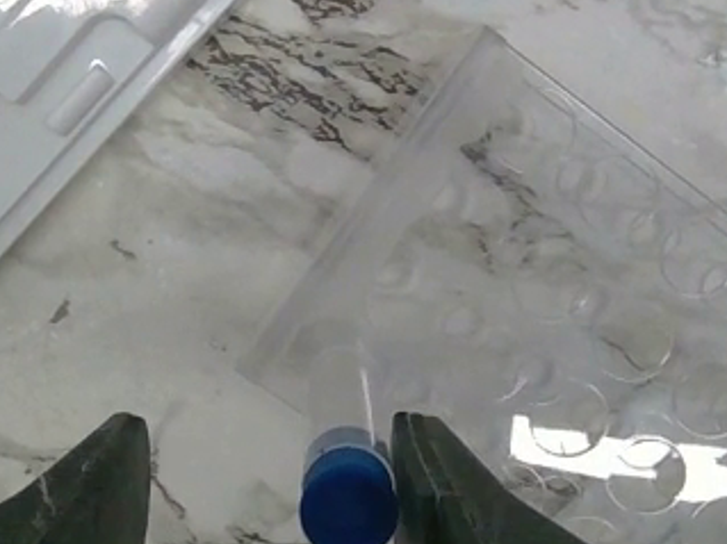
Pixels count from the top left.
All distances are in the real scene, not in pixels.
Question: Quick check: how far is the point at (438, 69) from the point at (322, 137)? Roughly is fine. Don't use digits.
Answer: Twenty-seven millimetres

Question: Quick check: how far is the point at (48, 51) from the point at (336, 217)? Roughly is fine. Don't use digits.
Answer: Sixty-six millimetres

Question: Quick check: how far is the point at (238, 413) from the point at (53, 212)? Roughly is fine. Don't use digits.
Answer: Fifty-nine millimetres

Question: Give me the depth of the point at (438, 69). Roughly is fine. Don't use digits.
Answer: Two hundred four millimetres

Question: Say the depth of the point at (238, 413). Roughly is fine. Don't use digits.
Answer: Two hundred sixteen millimetres

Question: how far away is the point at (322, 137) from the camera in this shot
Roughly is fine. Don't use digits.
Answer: Two hundred six millimetres

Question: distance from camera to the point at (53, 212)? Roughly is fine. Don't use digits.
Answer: Two hundred seven millimetres

